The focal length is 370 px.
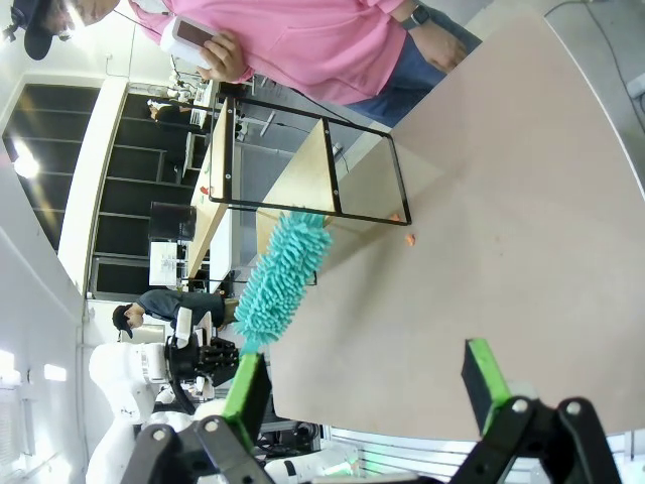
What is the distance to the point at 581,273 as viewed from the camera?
34.9 centimetres

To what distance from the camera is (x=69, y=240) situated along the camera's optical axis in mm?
3686

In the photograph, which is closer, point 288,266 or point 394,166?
point 288,266

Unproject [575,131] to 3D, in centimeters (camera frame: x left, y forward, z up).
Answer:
(-32.0, 35.5, 14.9)

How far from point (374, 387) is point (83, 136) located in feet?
15.920

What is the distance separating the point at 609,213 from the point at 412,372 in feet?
1.370

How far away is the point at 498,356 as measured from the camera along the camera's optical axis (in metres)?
0.447

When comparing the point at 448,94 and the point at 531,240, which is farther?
the point at 448,94

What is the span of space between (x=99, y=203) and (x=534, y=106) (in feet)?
15.357

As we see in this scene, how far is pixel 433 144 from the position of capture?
604 mm

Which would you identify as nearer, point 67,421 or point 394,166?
point 394,166

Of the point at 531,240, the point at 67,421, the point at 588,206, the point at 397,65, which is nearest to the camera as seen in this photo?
the point at 588,206

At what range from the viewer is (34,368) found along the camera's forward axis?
2.594m

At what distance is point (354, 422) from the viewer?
0.753 metres

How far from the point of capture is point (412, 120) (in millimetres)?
659

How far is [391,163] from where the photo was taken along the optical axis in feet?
2.316

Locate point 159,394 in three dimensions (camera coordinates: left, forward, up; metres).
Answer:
(0.307, 0.643, -0.279)

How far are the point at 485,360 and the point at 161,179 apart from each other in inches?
190.93

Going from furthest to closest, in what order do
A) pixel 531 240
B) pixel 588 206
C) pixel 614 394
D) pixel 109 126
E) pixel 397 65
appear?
pixel 109 126
pixel 397 65
pixel 531 240
pixel 588 206
pixel 614 394

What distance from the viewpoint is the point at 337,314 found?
88.4 cm

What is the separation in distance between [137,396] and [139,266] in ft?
12.990

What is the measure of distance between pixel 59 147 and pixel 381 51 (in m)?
4.743

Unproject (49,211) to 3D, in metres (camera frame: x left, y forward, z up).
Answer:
(3.226, 3.628, 0.505)
